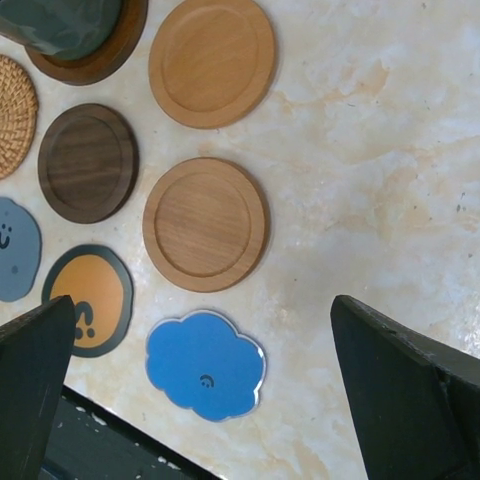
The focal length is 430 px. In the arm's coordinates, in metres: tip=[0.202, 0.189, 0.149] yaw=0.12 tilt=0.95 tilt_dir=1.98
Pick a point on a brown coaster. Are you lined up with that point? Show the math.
Brown coaster: pixel (206, 227)
Where the gripper would land if lowered straight down: (286, 280)
Gap right in the image ≈ -0.052 m
Gap up in the image ≈ 0.035 m
Image right, in the arm's axes = (cos(yaw), sin(yaw)) = (cos(0.12), sin(0.12)) = (0.993, 0.120)
Image up, in the arm's axes = (-sin(yaw), cos(yaw)) = (-0.120, 0.993)
Move = gap right * image right + gap up * image up = -0.052 * (0.993, 0.120) + 0.035 * (-0.120, 0.993) = (-0.056, 0.029) m
Target = tip + move = (0.202, 0.189) + (-0.056, 0.029) = (0.146, 0.218) m
Length of the move = sqrt((-0.056)^2 + 0.029^2) = 0.063 m
Lined up (within 0.02 m)? 0.063 >= 0.02, so no
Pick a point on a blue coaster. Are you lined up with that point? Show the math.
Blue coaster: pixel (206, 362)
Where the gripper would land if lowered straight down: (286, 280)
Gap right in the image ≈ -0.055 m
Gap up in the image ≈ -0.058 m
Image right, in the arm's axes = (cos(yaw), sin(yaw)) = (cos(0.12), sin(0.12)) = (0.993, 0.120)
Image up, in the arm's axes = (-sin(yaw), cos(yaw)) = (-0.120, 0.993)
Move = gap right * image right + gap up * image up = -0.055 * (0.993, 0.120) + (-0.058) * (-0.120, 0.993) = (-0.048, -0.064) m
Target = tip + move = (0.202, 0.189) + (-0.048, -0.064) = (0.154, 0.125) m
Length of the move = sqrt((-0.048)^2 + (-0.064)^2) = 0.080 m
Lined up (within 0.02 m)? 0.080 >= 0.02, so no
